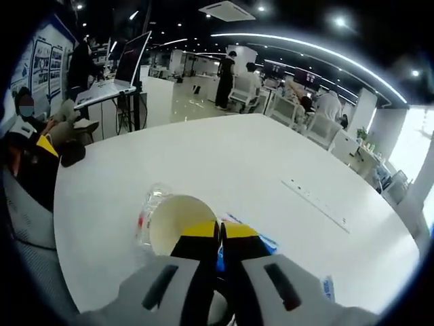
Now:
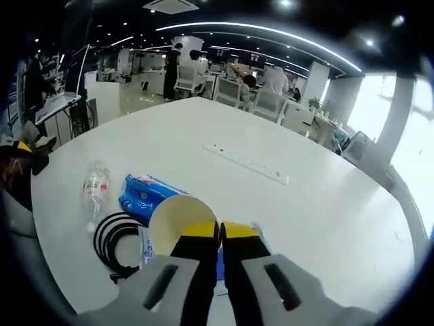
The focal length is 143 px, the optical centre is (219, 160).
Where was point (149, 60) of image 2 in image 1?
[201, 64]
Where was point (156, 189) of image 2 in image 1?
hidden
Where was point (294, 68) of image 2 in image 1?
[344, 93]
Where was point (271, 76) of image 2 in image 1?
[326, 101]
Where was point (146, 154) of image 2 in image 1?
[220, 180]
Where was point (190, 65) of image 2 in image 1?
[247, 77]
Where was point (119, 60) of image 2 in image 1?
[171, 59]
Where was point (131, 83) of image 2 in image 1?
[182, 84]
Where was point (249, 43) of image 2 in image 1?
[302, 61]
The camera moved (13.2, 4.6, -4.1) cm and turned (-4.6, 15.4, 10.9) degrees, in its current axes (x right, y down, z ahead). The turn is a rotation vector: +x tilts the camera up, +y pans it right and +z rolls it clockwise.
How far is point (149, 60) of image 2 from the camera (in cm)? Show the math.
In image 1: (201, 64)
Lens distortion: too large to triangulate
Depth by eye ≈ 419.7 cm
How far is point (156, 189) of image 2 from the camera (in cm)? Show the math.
In image 1: hidden, so can't triangulate
Depth by eye ≈ 25.0 cm
